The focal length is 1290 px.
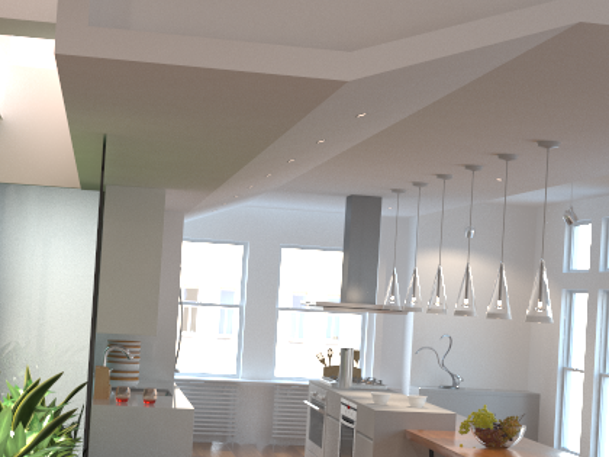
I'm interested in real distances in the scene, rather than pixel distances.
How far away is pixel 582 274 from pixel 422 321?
77.0 inches

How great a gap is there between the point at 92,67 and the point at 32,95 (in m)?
5.29

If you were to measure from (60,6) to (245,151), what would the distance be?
2328mm

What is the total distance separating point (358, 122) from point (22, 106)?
155 inches

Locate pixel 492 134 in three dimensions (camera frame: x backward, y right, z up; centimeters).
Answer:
(-683, 100, 50)

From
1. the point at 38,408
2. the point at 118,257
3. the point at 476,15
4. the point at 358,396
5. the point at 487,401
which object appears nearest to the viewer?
the point at 476,15

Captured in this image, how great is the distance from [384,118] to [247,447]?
25.9 feet

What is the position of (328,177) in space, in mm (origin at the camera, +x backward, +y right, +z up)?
(-9905, 187, 390)

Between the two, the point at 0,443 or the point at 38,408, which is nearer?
the point at 0,443

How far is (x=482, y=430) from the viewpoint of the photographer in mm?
8080

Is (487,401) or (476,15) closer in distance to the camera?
(476,15)

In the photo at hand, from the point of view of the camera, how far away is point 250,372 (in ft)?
45.3

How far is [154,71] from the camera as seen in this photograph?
4.01 m

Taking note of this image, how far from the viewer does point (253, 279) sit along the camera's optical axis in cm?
1385

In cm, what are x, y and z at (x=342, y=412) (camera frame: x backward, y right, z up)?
(-1020, 31, -147)

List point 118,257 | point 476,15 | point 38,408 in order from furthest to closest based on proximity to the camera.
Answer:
point 118,257 → point 38,408 → point 476,15

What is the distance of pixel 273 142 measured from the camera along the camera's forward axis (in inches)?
223

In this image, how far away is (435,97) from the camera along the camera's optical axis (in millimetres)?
5656

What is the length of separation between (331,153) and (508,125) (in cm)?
165

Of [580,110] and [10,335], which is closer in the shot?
[580,110]

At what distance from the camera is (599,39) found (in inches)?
170

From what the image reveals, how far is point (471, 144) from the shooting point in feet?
24.0

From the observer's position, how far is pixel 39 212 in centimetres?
919
